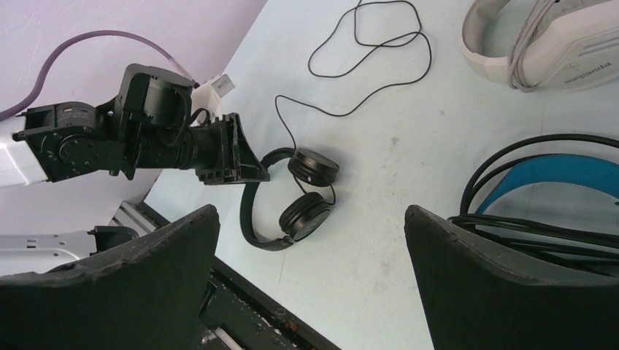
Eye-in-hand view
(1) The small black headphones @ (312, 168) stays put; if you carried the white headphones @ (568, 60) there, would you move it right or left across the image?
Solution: left
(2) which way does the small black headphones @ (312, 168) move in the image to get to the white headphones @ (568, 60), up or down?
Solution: up
